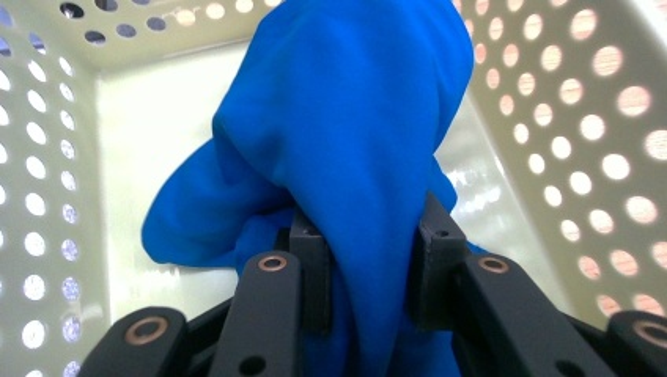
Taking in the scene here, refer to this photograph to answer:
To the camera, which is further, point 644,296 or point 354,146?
point 644,296

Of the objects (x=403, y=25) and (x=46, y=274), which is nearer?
(x=403, y=25)

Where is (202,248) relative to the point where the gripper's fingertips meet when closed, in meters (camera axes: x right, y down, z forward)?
(-0.058, 0.015, 0.011)

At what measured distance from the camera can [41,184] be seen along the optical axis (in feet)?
0.42

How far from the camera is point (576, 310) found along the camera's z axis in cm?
14.1

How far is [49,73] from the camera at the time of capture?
147 mm

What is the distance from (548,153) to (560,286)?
0.06 metres

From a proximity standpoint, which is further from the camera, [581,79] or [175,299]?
[175,299]

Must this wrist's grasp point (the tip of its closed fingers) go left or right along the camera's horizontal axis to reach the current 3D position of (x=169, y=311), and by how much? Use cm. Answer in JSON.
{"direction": "left", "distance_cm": 3.9}

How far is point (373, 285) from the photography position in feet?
0.25

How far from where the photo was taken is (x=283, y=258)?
0.07 m

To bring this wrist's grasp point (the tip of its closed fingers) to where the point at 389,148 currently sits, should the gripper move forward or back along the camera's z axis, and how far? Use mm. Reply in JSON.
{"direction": "back", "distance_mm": 36}

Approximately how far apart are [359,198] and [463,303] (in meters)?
0.03

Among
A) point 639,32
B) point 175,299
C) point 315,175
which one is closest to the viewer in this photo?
point 315,175

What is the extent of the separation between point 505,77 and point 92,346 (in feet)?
0.67

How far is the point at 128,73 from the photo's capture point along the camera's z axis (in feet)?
0.60

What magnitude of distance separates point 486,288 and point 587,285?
10.1 centimetres

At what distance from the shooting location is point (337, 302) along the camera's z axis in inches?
3.15

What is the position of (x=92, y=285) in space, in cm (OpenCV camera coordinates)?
(-9.9, 4.0, 13.9)

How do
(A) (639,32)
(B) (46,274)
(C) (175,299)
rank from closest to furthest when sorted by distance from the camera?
1. (A) (639,32)
2. (B) (46,274)
3. (C) (175,299)

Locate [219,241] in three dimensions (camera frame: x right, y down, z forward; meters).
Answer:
(-0.040, 0.018, 0.120)

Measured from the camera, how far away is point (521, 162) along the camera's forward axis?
0.15 meters

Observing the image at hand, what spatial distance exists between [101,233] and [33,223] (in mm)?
34

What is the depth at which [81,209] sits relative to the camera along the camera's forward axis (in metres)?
0.14

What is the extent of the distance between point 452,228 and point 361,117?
0.03 m

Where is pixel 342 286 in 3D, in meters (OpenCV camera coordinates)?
(0.002, 0.023, 0.079)

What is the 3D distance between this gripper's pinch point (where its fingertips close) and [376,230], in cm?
3.8
